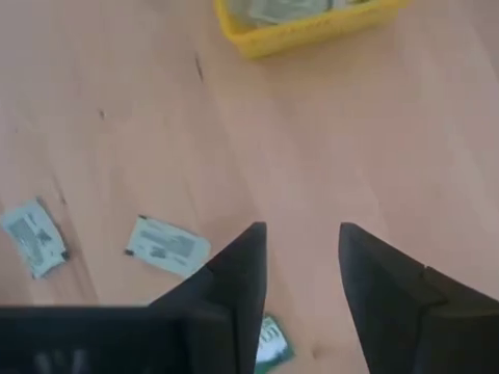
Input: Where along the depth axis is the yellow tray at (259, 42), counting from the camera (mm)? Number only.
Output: 236
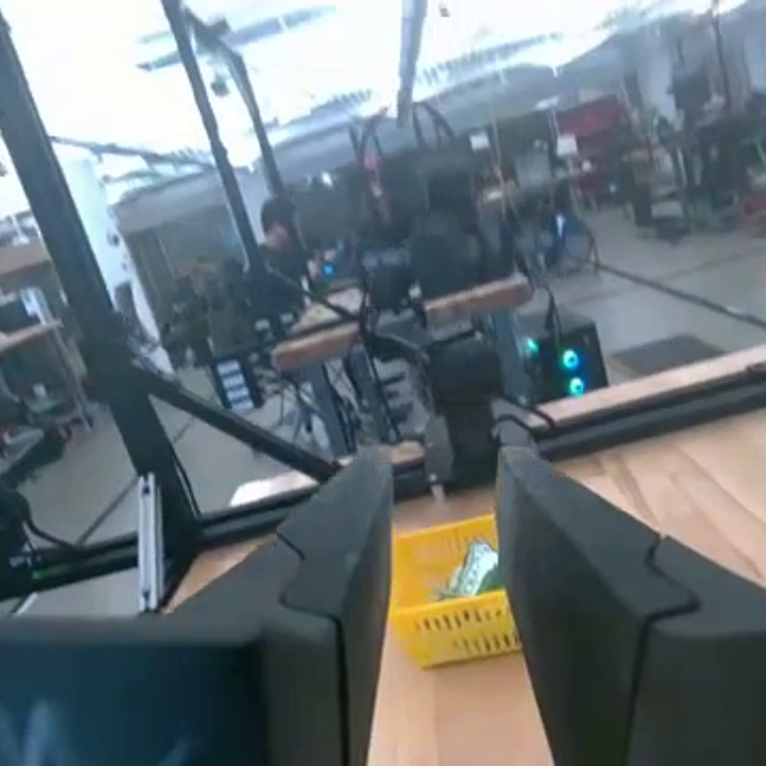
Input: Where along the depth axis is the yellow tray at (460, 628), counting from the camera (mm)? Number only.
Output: 474
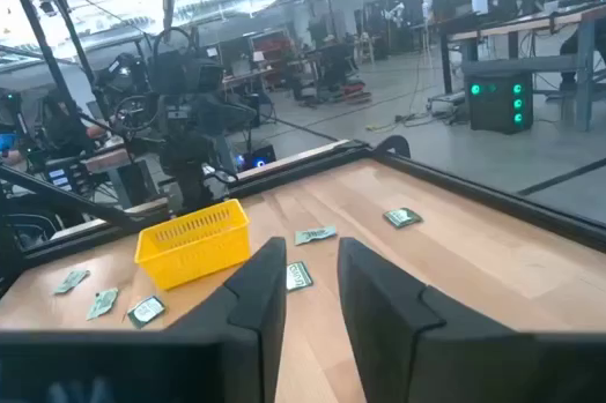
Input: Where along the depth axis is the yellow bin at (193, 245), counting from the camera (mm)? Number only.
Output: 477
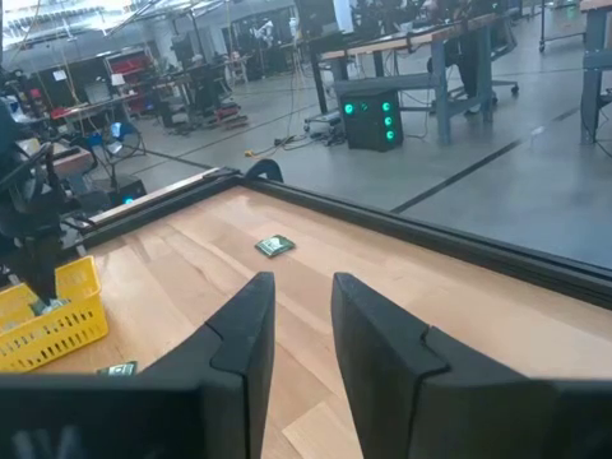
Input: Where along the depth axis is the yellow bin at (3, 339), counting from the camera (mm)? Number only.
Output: 389
